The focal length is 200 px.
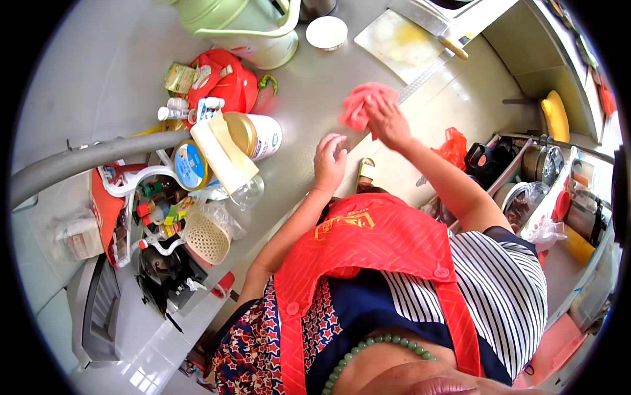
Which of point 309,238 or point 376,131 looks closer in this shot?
point 309,238

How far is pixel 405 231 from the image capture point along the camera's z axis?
0.781ft

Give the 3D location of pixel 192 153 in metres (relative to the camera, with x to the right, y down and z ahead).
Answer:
(-0.311, -0.105, 0.413)

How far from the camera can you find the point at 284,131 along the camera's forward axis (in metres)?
0.575

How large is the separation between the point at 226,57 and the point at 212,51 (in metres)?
0.064

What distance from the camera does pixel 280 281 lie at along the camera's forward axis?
260 mm

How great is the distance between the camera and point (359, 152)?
4.243 ft

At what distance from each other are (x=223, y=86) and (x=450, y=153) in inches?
52.67

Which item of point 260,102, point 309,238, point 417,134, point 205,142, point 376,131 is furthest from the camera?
point 417,134

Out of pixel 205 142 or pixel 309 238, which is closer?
pixel 309 238

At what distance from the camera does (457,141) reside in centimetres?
112.8

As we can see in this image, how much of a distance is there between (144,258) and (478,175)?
205.6cm

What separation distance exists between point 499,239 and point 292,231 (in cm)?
36.3

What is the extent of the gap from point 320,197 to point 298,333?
28.4 centimetres

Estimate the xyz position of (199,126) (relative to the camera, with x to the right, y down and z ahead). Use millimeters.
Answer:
(-273, -158, 377)

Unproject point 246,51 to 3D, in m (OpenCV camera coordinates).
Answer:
(-0.165, -0.321, 0.340)

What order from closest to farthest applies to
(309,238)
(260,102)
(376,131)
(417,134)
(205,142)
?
(309,238)
(205,142)
(376,131)
(260,102)
(417,134)

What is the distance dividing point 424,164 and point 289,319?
0.391 m

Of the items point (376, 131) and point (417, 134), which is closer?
point (376, 131)

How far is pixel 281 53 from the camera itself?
0.422 meters

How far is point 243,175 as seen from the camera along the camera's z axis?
402 mm

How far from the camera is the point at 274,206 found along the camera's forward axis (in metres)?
0.671

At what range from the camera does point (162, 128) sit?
18.89 inches
